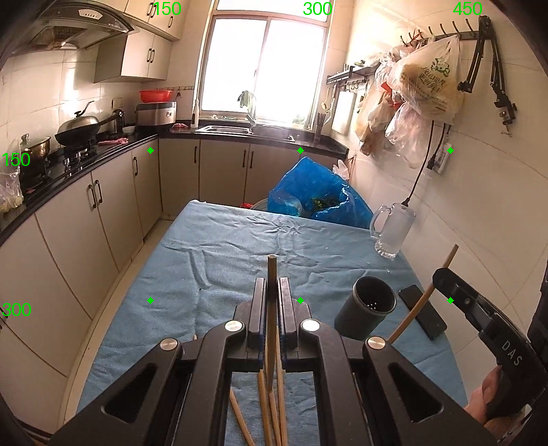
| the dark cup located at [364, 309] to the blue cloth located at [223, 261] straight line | 30.4 cm |
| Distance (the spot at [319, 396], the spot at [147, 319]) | 34.5 cm |
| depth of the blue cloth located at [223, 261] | 44.8 cm |
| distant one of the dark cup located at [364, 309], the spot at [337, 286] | The spot at [337, 286] |
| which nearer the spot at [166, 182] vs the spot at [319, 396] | The spot at [319, 396] |
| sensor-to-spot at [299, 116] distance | 182.4 cm |
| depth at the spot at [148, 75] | 117.9 cm |
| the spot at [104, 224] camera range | 89.5 cm |
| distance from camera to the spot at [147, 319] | 28.9 cm |
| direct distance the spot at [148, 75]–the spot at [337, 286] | 198.9 cm |
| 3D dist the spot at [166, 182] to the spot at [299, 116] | 136.2 cm |
